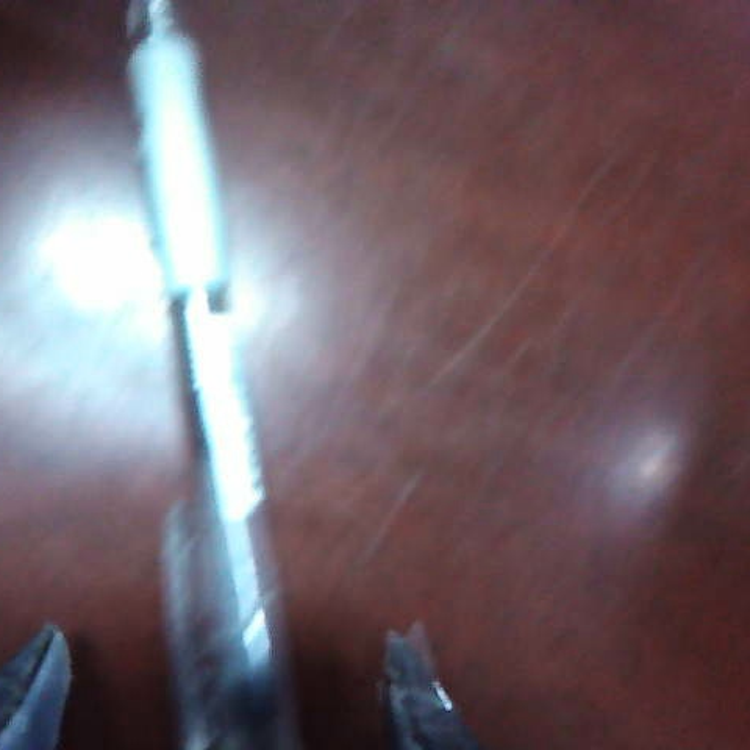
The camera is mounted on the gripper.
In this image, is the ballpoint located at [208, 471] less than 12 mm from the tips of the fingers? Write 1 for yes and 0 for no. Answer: 0
